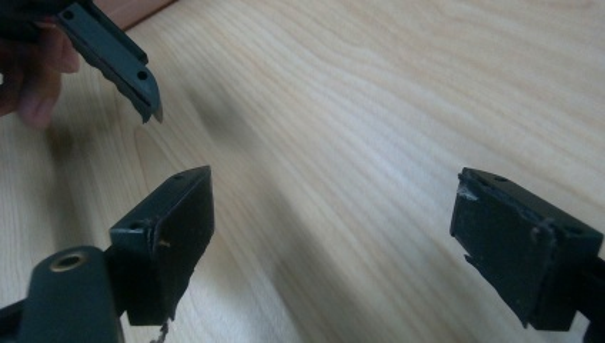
(1) From the camera's point of view, is the surface at (522,32) or the surface at (301,290) farther away?
[1] the surface at (301,290)
[2] the surface at (522,32)
Solution: [2]
(2) Between the surface at (301,290) and the surface at (427,220), what's the distance?
[1] 2 in
[2] 3 in
Solution: [1]
(3) what depth is the surface at (427,220) at
[1] 2 in
[2] 5 in
Solution: [2]
(4) Can you see whether the surface at (226,220) or the surface at (64,186) is farther from the camera?
[1] the surface at (226,220)
[2] the surface at (64,186)
Solution: [2]
(5) the camera and the surface at (444,103) more than 3 in apart?
[1] No
[2] Yes
Solution: [2]
(6) I'm wondering how far the surface at (444,103) is from the surface at (281,52). (in inches) No need to be exact.
Solution: 4 in.
